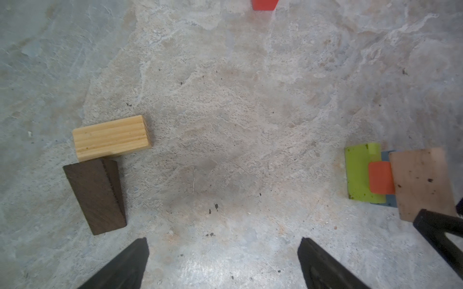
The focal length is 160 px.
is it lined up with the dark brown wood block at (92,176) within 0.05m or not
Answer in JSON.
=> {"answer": false}
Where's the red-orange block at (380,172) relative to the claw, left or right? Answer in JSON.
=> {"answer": "right"}
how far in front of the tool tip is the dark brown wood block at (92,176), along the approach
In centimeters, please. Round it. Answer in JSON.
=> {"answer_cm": 5}
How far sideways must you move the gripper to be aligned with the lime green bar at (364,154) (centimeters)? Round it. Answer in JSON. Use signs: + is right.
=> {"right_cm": 16}
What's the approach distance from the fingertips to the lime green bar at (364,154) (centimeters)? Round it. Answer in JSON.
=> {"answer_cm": 10}
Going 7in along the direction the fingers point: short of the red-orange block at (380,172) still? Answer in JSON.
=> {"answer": false}
